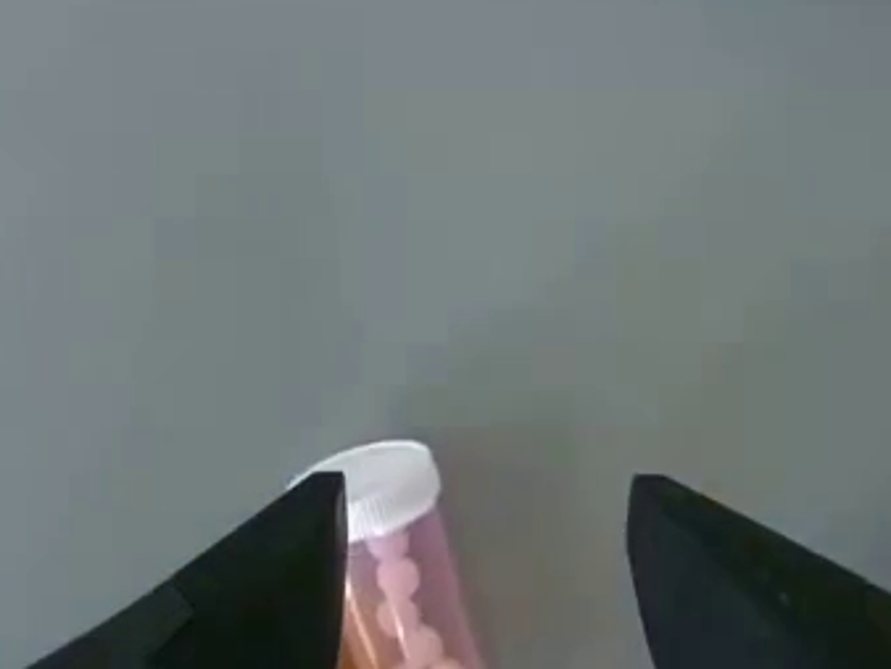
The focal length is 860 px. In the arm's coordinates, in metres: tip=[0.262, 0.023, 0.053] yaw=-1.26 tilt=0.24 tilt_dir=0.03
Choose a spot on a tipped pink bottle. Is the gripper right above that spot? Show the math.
Tipped pink bottle: at (417, 622)
Spot straight below the gripper: (447, 424)
Offset right in the picture ≈ -0.006 m
Offset up in the picture ≈ -0.035 m
Picture right, in the arm's axes = (cos(yaw), sin(yaw)) = (cos(-1.26), sin(-1.26)) = (0.306, -0.952)
Picture up, in the arm's axes = (-sin(yaw), cos(yaw)) = (0.952, 0.306)
Move = offset right × picture right + offset up × picture up = -0.006 × (0.306, -0.952) + (-0.035) × (0.952, 0.306) = (-0.035, -0.005) m
Target = tip + move = (0.262, 0.023) + (-0.035, -0.005) = (0.227, 0.018) m
Distance to move = √((-0.035)² + (-0.005)²) = 0.035 m
Lined up (within 0.02 m)? 0.035 ≥ 0.02, so no
